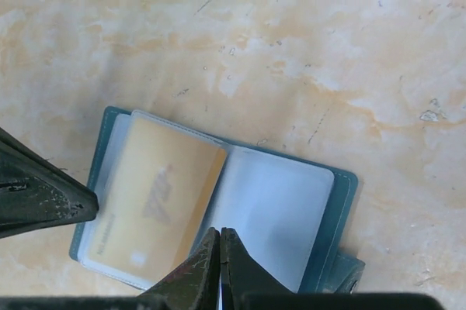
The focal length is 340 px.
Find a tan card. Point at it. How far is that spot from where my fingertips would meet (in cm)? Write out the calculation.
Where the fingertips would meet: at (222, 234), depth ≈ 14.9 cm
Tan card: at (166, 172), depth ≈ 18.0 cm
Ahead = object depth − fingertip depth = 18.0 − 14.9 = 3.1 cm
Right of the fingertips ≈ -3.1 cm
Down from the fingertips ≈ -2.9 cm
Straight-line distance = √(ahead² + right² + down²) = √(3.1² + (-3.1)² + (-2.9)²) = 5.3 cm
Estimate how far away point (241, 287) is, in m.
0.081
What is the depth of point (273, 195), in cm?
17.6
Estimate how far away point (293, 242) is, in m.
0.172
